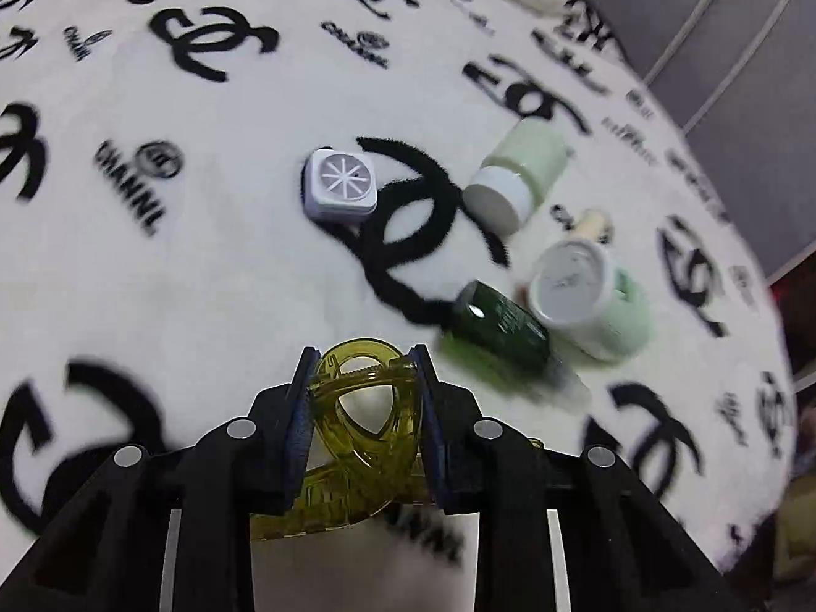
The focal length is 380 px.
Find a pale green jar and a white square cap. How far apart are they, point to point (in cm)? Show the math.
Pale green jar: at (580, 293), depth: about 15.1 cm
White square cap: at (341, 185), depth: about 16.5 cm
Difference in the image plane: about 11.7 cm
Depth difference = 16.5 - 15.1 = 1.4 cm
Total distance = sqrt(difference in the image plane^2 + depth difference^2) = sqrt(11.7^2 + 1.4^2) = 11.8 cm
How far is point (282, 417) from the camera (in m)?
0.09
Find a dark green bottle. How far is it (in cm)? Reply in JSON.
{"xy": [500, 327], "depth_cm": 15.2}
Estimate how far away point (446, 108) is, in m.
0.24
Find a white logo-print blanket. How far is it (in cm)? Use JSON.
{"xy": [148, 268], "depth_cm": 14.1}
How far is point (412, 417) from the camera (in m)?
0.11
